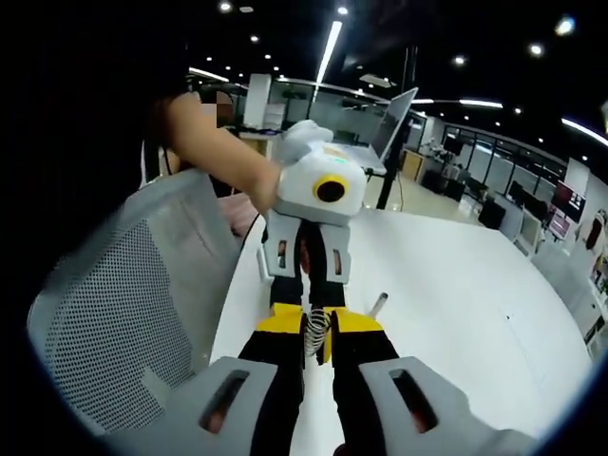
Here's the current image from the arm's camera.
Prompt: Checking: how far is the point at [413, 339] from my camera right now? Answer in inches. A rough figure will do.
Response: I'd estimate 9 inches.

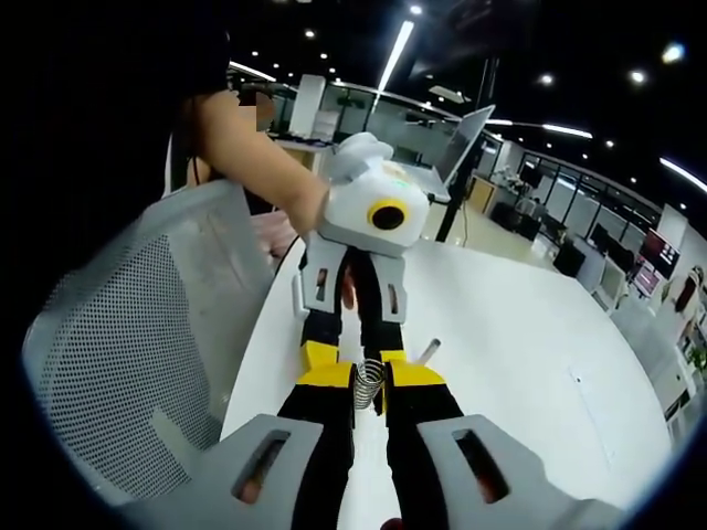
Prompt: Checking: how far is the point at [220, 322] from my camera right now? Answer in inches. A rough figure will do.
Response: I'd estimate 9 inches.

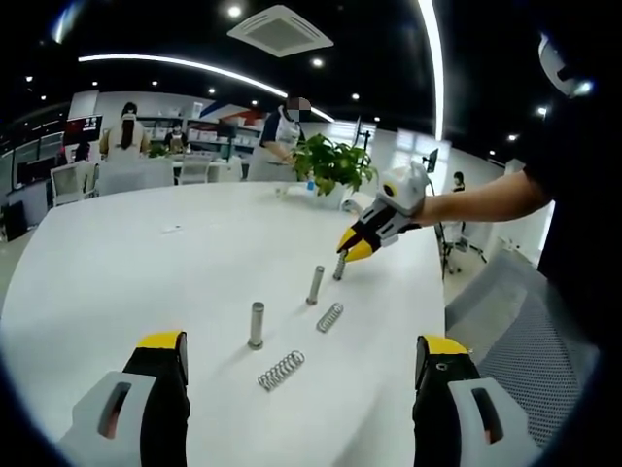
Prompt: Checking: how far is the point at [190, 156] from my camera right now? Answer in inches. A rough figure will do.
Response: I'd estimate 93 inches.

